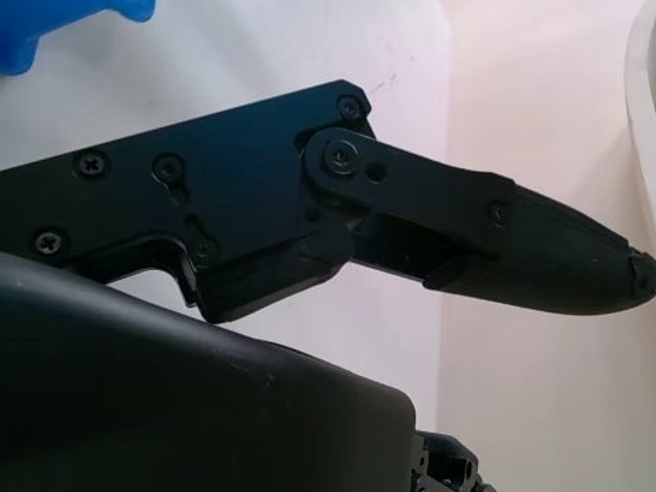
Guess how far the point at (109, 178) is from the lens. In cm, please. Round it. 8 cm.
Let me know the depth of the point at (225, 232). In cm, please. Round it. 8 cm.
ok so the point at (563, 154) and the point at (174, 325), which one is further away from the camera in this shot The point at (563, 154).
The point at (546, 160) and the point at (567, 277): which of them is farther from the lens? The point at (546, 160).
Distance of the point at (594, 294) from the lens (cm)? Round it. 10 cm.
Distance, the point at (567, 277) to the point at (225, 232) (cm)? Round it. 6 cm.
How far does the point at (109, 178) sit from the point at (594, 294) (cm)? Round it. 8 cm.
